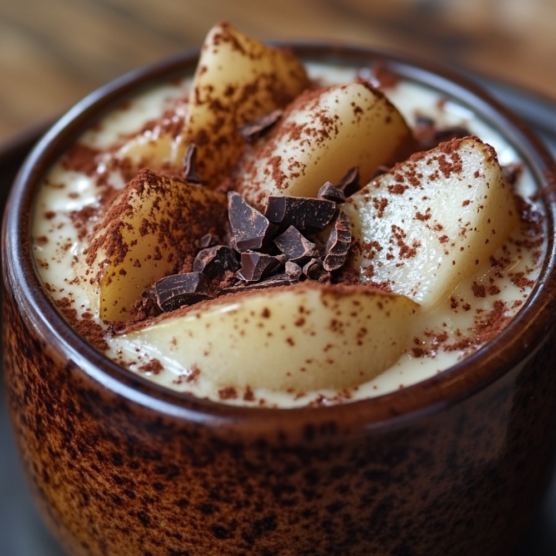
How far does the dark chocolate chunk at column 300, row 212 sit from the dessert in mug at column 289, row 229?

0.3 cm.

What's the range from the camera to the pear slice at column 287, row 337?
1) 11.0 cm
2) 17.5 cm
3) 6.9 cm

2) 17.5 cm

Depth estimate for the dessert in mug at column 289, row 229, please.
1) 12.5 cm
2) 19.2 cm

2) 19.2 cm

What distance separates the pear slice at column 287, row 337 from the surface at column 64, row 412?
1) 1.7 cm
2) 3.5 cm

2) 3.5 cm

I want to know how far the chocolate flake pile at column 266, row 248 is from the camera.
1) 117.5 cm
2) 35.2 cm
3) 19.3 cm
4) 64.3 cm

3) 19.3 cm

